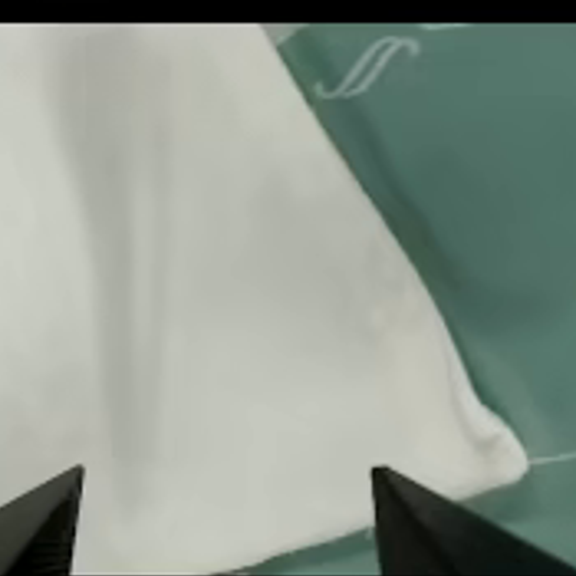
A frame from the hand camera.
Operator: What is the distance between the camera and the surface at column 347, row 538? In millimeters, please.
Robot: Roughly 264 mm
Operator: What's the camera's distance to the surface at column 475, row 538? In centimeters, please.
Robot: Roughly 14.9 cm
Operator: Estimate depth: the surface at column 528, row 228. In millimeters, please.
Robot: Roughly 204 mm
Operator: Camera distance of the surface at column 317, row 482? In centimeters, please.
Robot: Roughly 26.5 cm
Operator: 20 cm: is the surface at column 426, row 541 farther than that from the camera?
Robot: No
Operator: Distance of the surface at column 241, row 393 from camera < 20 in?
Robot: Yes
